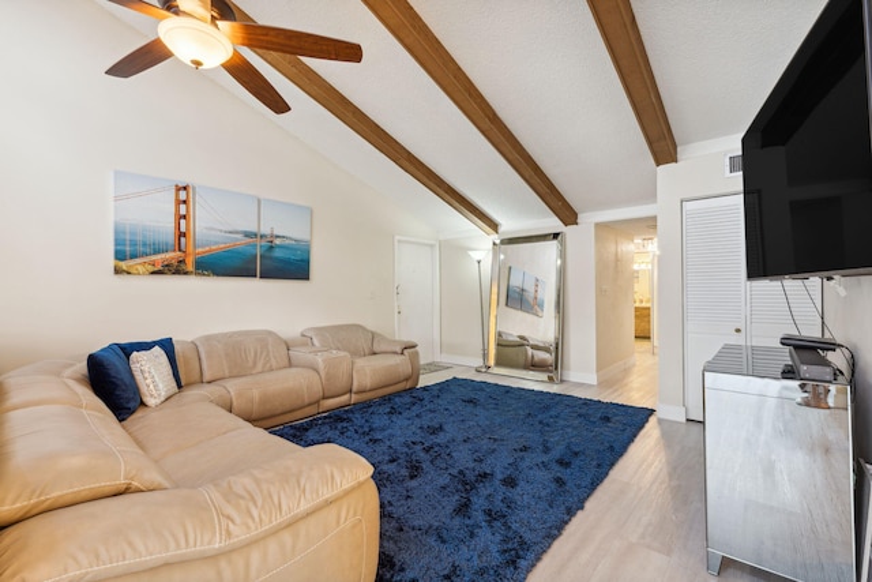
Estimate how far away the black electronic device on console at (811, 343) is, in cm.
167.2
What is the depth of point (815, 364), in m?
1.376
